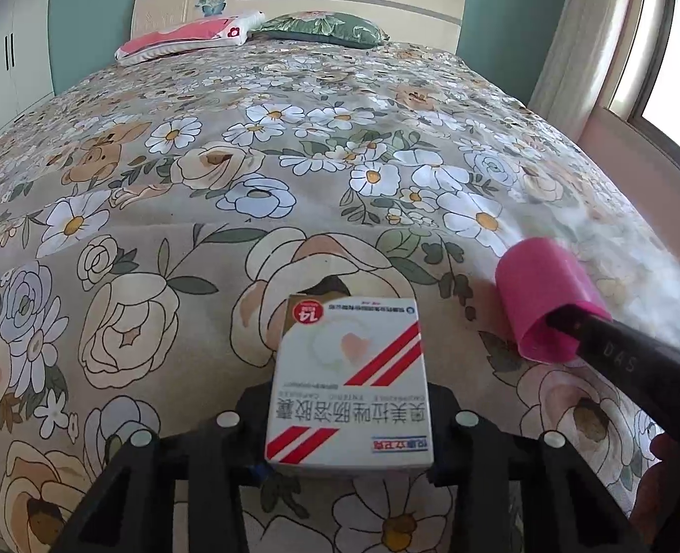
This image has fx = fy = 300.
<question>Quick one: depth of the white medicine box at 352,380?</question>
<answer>0.079 m</answer>
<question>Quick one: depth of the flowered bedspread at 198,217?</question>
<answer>0.173 m</answer>
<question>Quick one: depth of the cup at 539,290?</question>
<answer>0.119 m</answer>
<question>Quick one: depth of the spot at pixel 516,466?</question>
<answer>0.058 m</answer>
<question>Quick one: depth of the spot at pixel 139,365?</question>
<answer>0.110 m</answer>
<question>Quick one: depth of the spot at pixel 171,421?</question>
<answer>0.098 m</answer>
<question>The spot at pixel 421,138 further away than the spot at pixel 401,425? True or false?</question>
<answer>true</answer>
